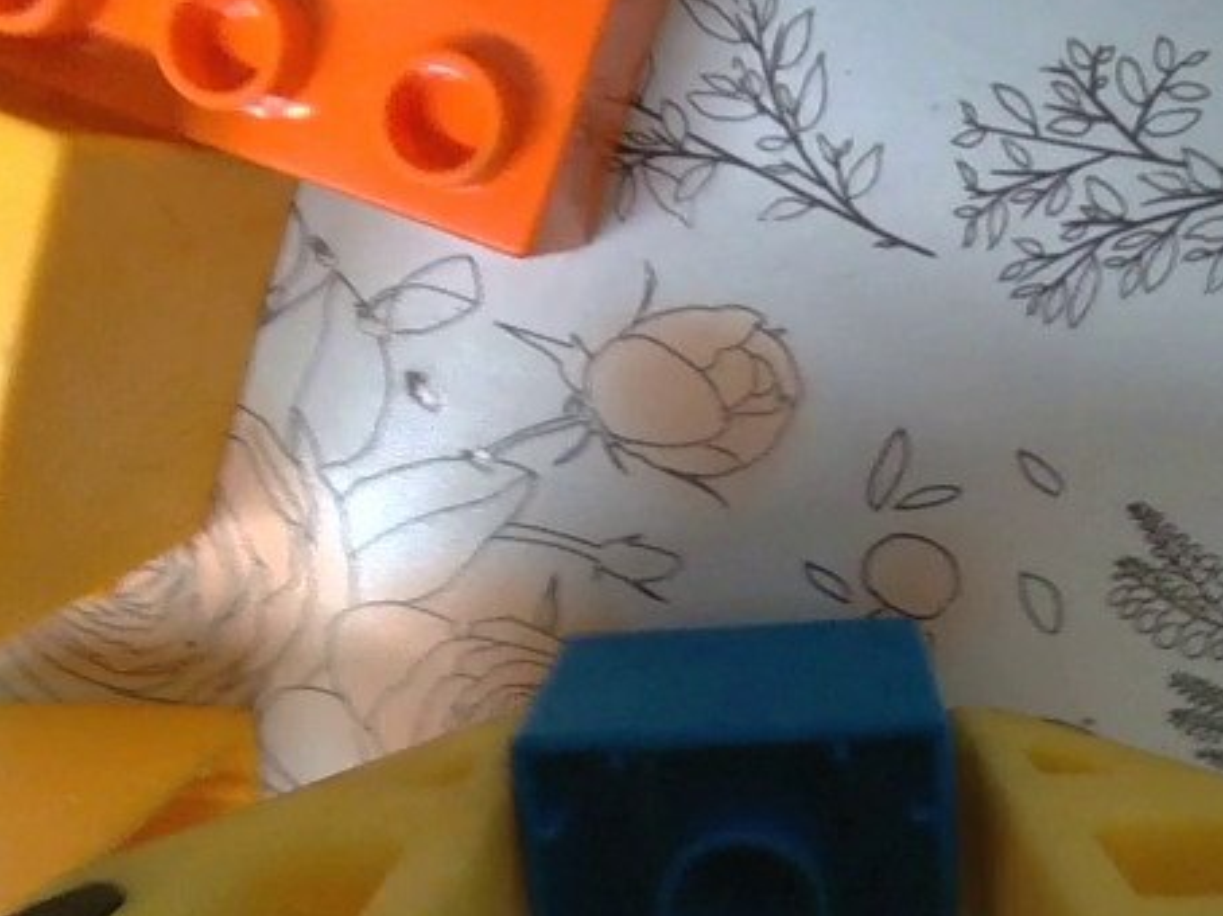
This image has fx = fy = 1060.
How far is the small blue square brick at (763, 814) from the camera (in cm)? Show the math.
Actual span ≈ 3.2 cm
Edge pixels: (518, 814), (954, 814)
Span in the image = 954 - 518 = 436 px
Depth = focal length · actual span / span in the image = 1060 · 3.2 / 436 = 7.8 cm
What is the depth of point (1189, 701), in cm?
9.6
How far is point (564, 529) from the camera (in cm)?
9.8
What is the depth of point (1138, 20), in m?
0.088
